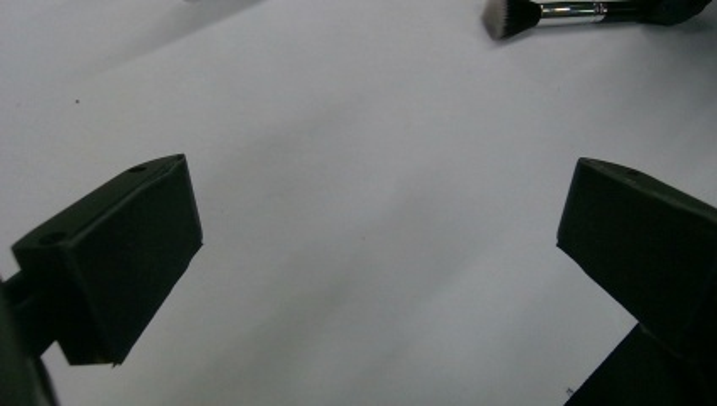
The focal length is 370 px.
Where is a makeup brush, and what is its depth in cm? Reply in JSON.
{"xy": [511, 16], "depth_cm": 22.8}
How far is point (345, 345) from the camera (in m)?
0.149
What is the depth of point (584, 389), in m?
0.150
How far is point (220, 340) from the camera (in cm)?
14.8
